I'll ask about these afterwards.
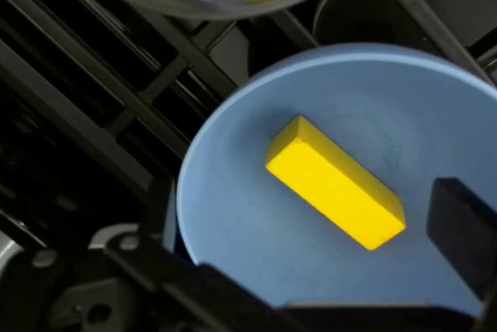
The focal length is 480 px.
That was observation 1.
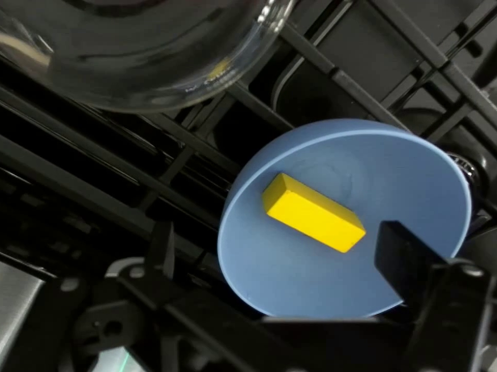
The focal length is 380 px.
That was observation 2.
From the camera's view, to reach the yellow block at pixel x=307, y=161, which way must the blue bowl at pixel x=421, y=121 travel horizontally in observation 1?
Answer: left
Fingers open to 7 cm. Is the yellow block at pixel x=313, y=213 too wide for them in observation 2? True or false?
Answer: False
